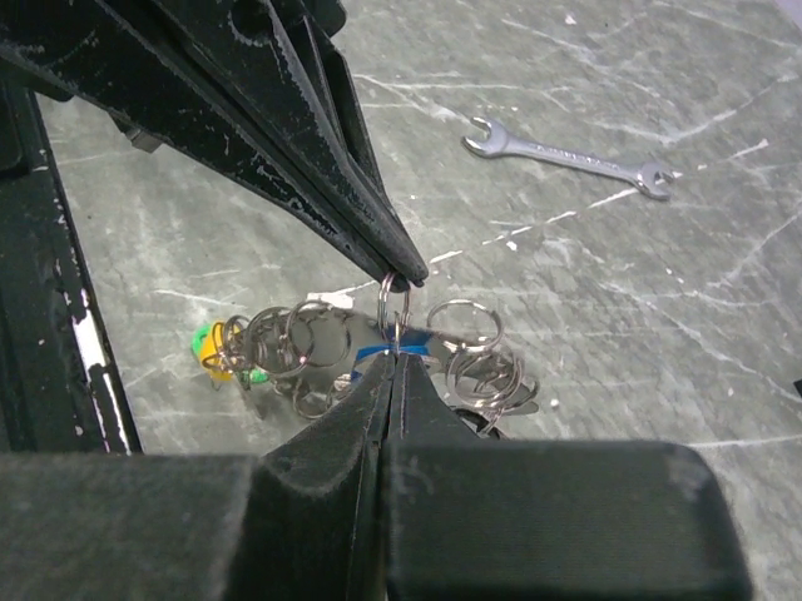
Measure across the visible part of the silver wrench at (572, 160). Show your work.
Physical size ≈ 15.2 cm
Endpoints: (486, 138), (667, 185)
Size in pixels = √((667 − 486)² + (185 − 138)²) = 187 px
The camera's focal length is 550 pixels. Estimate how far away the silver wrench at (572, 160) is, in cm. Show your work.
Distance = focal length × physical size / size in pixels = 550 × 15.2 / 187 = 44.7 cm
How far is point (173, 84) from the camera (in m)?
0.112
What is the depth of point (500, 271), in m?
0.368
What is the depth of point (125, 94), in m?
0.110
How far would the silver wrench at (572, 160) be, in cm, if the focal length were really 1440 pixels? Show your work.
Distance = focal length × physical size / size in pixels = 1440 × 15.2 / 187 = 117.0 cm
